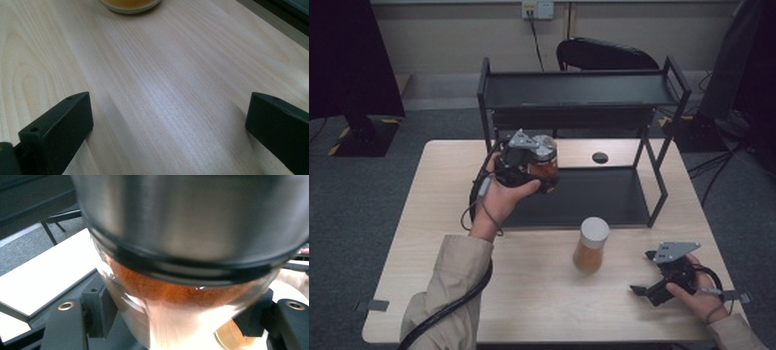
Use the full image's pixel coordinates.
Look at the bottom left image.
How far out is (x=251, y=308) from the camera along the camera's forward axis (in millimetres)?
72

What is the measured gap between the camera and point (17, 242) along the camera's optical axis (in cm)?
138.8

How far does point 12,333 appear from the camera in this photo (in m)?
0.268

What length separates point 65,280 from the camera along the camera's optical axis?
0.323 metres

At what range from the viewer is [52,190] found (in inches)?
7.22

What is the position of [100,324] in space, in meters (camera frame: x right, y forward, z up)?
(-0.025, 0.074, -0.030)

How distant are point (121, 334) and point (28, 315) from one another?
169mm

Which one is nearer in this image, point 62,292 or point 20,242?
point 62,292

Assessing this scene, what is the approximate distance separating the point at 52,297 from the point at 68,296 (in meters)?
0.031

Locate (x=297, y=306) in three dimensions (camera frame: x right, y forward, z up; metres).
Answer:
(0.061, 0.067, -0.019)

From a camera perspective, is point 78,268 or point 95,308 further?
point 78,268

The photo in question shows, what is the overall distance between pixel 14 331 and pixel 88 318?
0.993 feet

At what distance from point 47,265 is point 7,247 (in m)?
1.444

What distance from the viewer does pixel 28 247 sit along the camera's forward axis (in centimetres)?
135.5

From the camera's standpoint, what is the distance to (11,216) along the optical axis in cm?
16.0

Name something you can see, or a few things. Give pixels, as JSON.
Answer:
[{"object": "jar", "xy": [171, 295]}]

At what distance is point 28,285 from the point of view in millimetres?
315

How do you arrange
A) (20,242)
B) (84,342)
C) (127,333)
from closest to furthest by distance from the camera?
(84,342)
(127,333)
(20,242)
